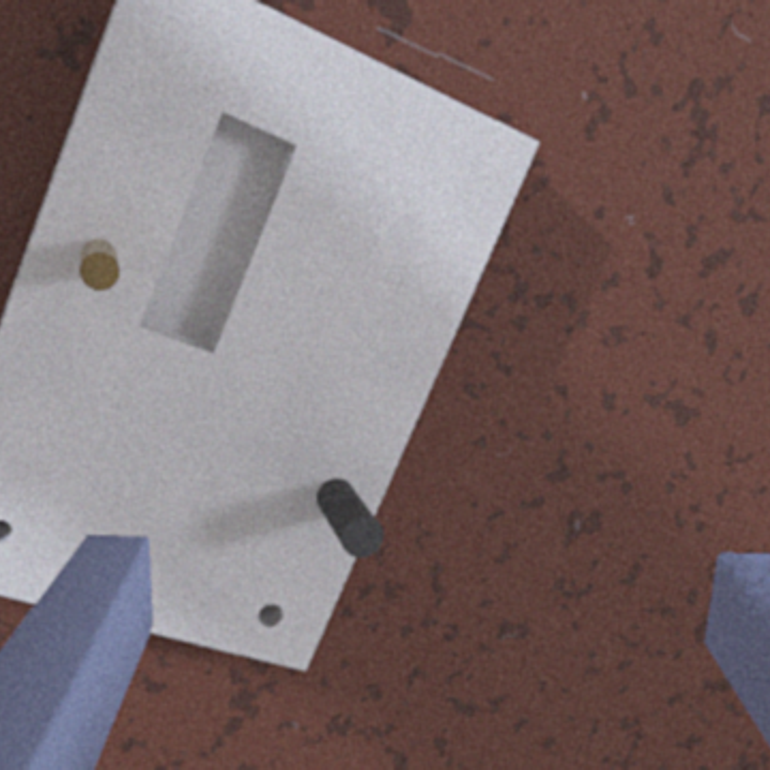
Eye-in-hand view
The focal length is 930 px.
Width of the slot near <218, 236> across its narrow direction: 18 mm
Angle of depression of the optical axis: 67°
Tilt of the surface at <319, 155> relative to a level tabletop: 0°
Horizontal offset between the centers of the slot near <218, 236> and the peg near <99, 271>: 26 mm
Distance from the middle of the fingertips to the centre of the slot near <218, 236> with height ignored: 39 mm
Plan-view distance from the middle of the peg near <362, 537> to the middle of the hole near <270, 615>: 35 mm
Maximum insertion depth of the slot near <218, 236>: 8 mm
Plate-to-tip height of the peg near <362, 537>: 24 mm
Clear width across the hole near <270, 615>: 7 mm
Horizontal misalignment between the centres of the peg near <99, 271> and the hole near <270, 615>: 98 mm
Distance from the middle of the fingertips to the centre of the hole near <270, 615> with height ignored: 59 mm
